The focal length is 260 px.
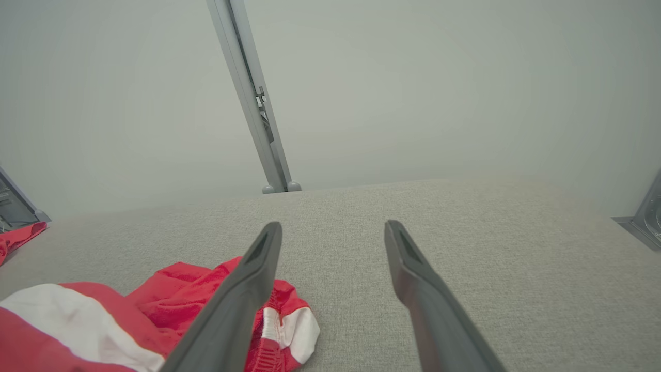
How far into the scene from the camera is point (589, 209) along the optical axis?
0.295 metres

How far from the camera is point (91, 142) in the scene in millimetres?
715

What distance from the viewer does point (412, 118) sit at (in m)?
0.593

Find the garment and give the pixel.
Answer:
[18, 237]

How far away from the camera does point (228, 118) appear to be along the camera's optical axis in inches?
25.19

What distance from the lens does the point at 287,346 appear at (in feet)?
0.592

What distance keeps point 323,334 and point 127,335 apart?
5.12 inches

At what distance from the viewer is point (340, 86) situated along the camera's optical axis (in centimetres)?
57.8

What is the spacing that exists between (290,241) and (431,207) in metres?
0.184

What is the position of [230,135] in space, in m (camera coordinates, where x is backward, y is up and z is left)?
(-0.664, 0.136, 0.256)

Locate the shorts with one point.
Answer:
(207, 289)

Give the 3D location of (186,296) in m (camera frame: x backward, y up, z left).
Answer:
(-0.206, -0.089, 0.116)

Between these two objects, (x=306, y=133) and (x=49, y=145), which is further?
(x=49, y=145)

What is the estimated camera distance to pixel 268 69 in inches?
22.75

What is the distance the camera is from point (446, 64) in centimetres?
52.5

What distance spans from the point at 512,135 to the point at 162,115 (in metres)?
0.862

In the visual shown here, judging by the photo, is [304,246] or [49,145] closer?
[304,246]

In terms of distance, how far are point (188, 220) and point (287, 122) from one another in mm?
346

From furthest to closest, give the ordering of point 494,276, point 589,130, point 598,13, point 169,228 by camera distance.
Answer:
point 589,130 > point 598,13 > point 169,228 > point 494,276
